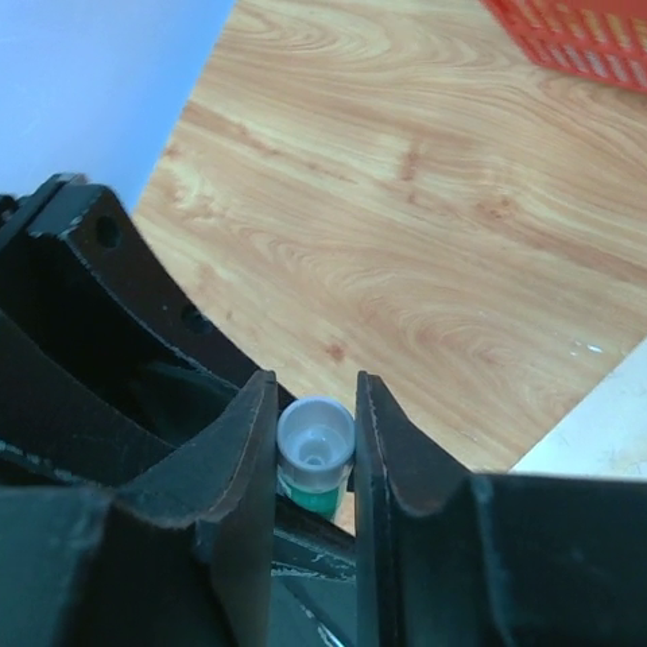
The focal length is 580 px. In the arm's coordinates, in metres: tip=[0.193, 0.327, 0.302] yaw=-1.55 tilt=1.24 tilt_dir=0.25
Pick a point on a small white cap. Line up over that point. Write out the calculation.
Small white cap: at (317, 423)
Spot straight below the gripper: (552, 453)
Error right in the picture: about 0.012 m (measured parallel to the ground, though from here the point appears left of the landing spot)
Error up in the picture: about -0.010 m (measured parallel to the ground, though from here the point appears above the landing spot)
Picture right, in the arm's axes = (cos(yaw), sin(yaw)) = (cos(-1.55), sin(-1.55)) = (0.021, -1.000)
Picture up, in the arm's axes = (-sin(yaw), cos(yaw)) = (1.000, 0.021)
Move = error right * picture right + error up * picture up = 0.012 * (0.021, -1.000) + (-0.010) * (1.000, 0.021) = (-0.010, -0.012) m
Goal = tip + move = (0.193, 0.327) + (-0.010, -0.012) = (0.183, 0.315) m
Length of the move = sqrt((-0.010)^2 + (-0.012)^2) = 0.016 m
Lined up before moving (within 0.02 m)? 0.016 < 0.02, so yes
